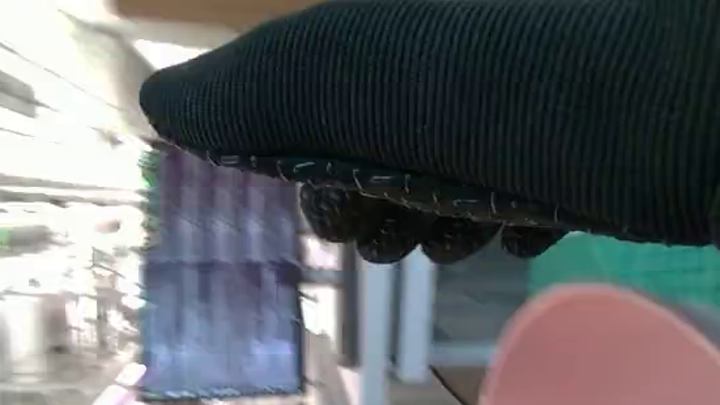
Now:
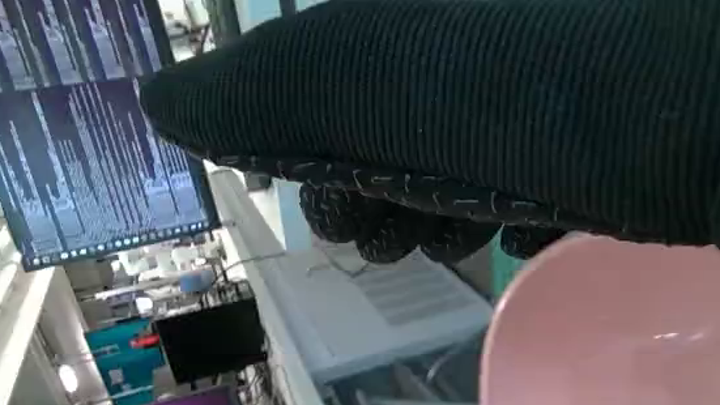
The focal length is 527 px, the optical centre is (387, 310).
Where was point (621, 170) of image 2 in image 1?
on the gripper
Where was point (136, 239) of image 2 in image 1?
[232, 390]
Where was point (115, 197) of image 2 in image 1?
[226, 353]
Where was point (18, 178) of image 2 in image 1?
[157, 325]
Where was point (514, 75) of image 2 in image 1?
on the gripper
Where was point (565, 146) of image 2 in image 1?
on the gripper
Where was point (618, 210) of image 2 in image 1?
on the gripper
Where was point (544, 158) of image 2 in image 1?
on the gripper
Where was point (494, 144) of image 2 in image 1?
on the gripper
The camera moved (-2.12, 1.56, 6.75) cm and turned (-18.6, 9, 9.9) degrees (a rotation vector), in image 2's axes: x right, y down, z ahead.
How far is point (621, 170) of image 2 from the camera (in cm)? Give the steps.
Match in image 1: it moves with the camera, so can't triangulate
Estimated depth ~ 5.5 cm
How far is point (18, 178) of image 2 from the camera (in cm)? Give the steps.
Match in image 1: (157, 325)
Lens distortion: small
Without the rotation = (157, 325) rotated by (18.6, -9, -9.9) degrees = (31, 197)
Parallax in y = 197 - 178 = 19 px
Pixels from centre = 197 - 310 = -113 px
Depth = (focal length * move down - pixels from centre * move ahead) / parallax = (527 * 1.56 - (-113) * 6.75) / 19 = (822.12 - (-762.75)) / 19 = 1584.87 / 19 = 83.4 cm
